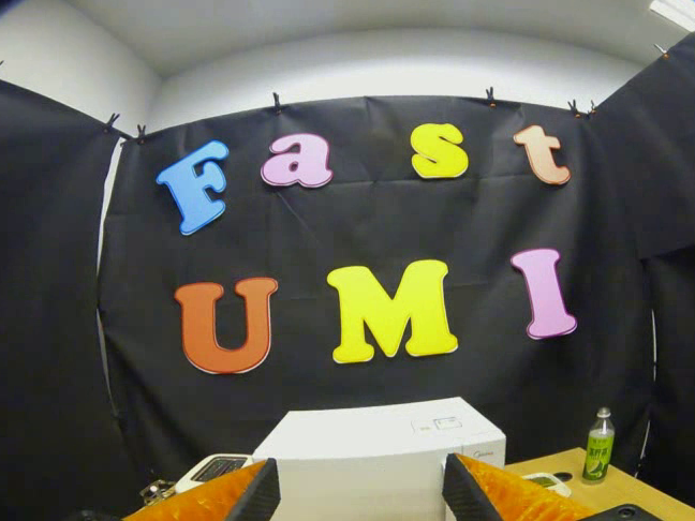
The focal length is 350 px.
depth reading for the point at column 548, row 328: 855 millimeters.
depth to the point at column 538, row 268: 912 millimeters.
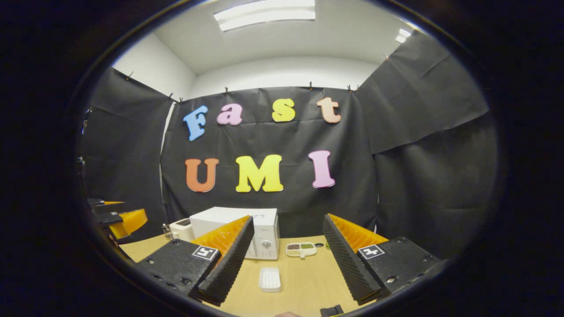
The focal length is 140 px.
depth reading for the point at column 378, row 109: 856 millimeters.
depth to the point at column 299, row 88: 1198 millimeters.
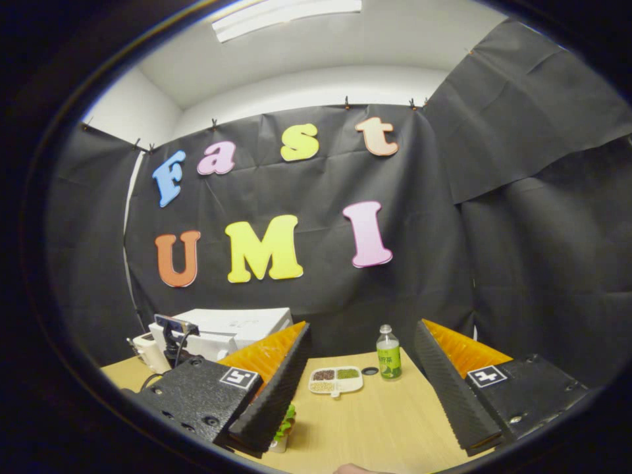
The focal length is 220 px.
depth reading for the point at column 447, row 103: 711 millimeters.
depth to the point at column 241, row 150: 1036 millimeters.
